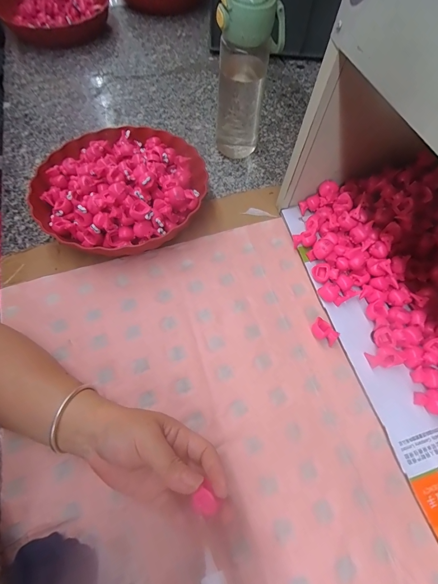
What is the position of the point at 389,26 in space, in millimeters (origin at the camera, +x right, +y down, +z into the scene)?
(119, -186, 201)

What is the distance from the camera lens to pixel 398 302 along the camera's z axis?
1.163 ft

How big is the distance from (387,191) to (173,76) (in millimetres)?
489

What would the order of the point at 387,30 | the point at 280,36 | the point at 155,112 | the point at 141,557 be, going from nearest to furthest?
1. the point at 387,30
2. the point at 141,557
3. the point at 280,36
4. the point at 155,112

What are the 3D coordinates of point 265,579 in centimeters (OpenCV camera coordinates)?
(4.2, 26.2, 26.1)

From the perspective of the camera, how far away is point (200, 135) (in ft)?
1.703

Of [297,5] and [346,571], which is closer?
[346,571]

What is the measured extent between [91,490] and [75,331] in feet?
0.551

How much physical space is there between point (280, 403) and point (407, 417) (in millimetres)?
138

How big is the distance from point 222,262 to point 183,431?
0.221 meters

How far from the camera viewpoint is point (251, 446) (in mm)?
305

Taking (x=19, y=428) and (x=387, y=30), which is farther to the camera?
(x=19, y=428)

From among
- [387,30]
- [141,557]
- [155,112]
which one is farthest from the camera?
[155,112]

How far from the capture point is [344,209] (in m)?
0.385

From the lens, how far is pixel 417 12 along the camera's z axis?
18.1 cm

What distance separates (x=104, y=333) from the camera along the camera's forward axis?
34.9 cm

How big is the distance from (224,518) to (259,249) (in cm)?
31.5

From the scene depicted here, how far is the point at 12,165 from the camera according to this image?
1.430 feet

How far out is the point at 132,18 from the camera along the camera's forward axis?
0.644 meters

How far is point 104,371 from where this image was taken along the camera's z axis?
13.00 inches

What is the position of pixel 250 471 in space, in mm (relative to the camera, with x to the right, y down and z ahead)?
(33, 184, 295)

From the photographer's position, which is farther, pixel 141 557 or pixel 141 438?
pixel 141 557

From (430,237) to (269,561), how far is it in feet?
1.320
